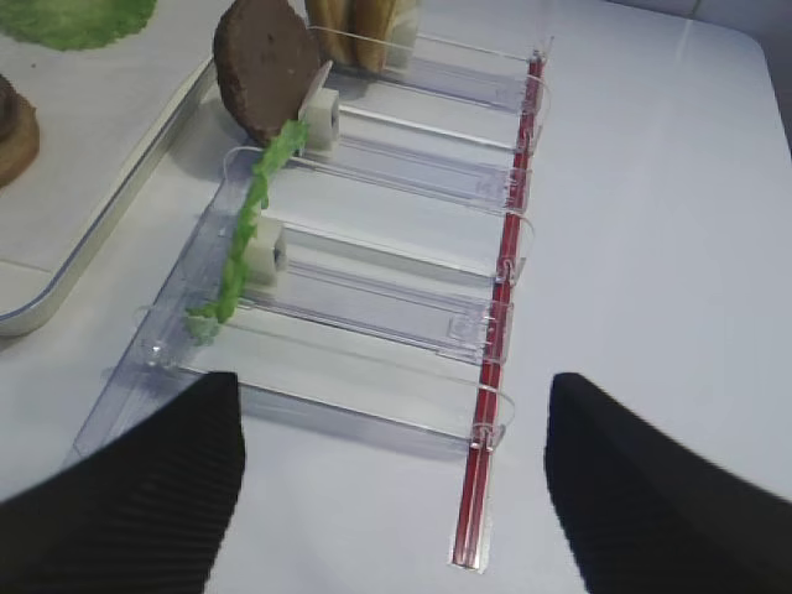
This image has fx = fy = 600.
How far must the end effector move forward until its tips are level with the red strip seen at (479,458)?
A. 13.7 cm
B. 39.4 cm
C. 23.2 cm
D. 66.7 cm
A
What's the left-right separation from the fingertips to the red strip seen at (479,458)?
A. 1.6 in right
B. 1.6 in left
A
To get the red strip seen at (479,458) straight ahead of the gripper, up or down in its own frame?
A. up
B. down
B
